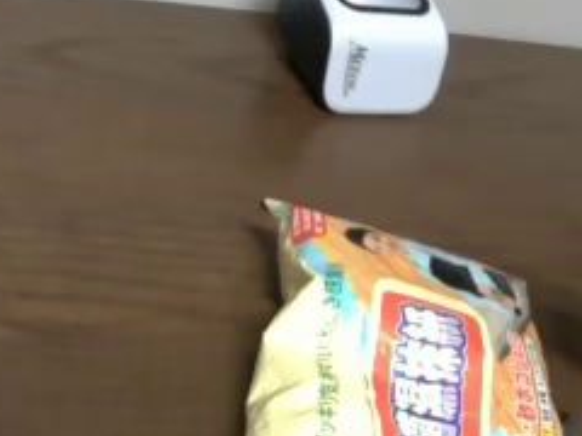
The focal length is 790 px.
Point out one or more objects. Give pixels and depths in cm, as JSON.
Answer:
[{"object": "scanner", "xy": [362, 15], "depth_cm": 49.2}]

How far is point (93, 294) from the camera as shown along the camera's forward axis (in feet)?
1.089

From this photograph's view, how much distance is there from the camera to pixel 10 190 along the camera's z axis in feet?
1.229

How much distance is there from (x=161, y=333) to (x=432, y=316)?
11.1cm

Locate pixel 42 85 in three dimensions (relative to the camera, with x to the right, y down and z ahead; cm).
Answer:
(-14.6, -7.7, 45.8)

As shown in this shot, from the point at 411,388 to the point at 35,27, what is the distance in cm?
36.2

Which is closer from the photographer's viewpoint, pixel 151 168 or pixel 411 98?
pixel 151 168

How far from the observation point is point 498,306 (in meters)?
0.332

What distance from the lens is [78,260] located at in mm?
348

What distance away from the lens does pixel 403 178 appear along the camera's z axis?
0.477 m

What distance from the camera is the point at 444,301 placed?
32.3cm

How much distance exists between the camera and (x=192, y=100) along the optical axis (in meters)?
0.487

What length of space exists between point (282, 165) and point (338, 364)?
189mm

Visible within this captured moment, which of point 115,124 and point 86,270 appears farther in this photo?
point 115,124

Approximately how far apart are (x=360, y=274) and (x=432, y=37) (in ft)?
0.779

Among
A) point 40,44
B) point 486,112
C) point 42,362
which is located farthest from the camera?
point 486,112

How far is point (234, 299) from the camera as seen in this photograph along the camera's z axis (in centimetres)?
35.4

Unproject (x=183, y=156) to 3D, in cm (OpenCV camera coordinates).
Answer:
(-6.0, -3.4, 43.6)
